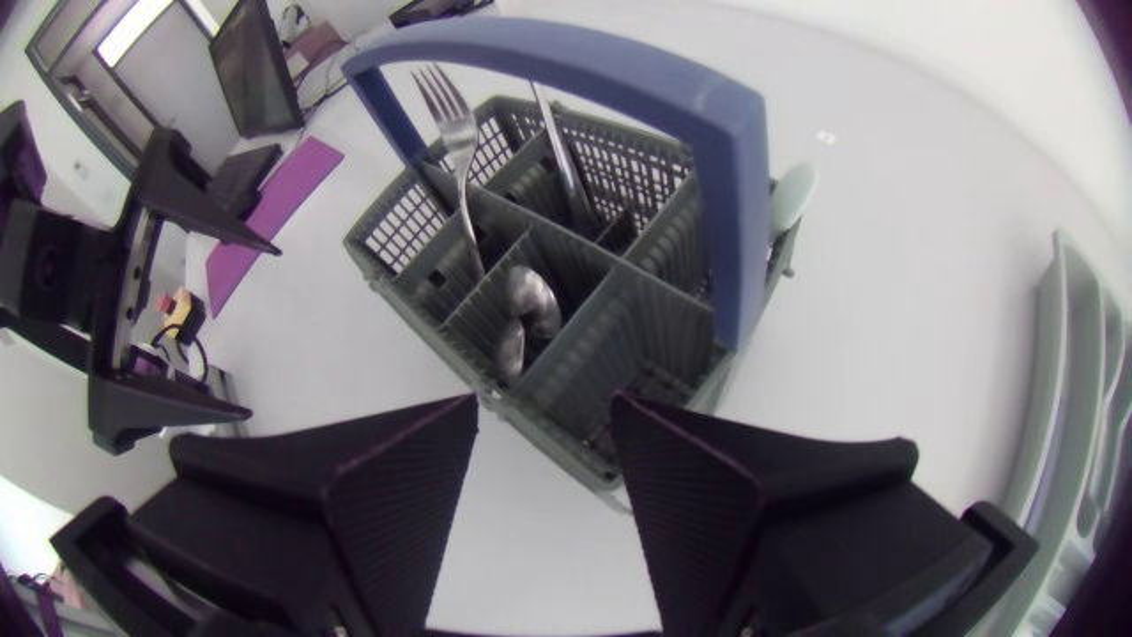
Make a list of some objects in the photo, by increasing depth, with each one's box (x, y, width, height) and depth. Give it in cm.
1. silver spoon: [495, 265, 67, 119], 15.0 cm
2. gray cutlery basket: [345, 97, 387, 393], 17.7 cm
3. silver fork: [412, 64, 73, 216], 20.0 cm
4. purple desk mat: [205, 136, 138, 182], 59.2 cm
5. black computer monitor: [210, 0, 94, 138], 61.8 cm

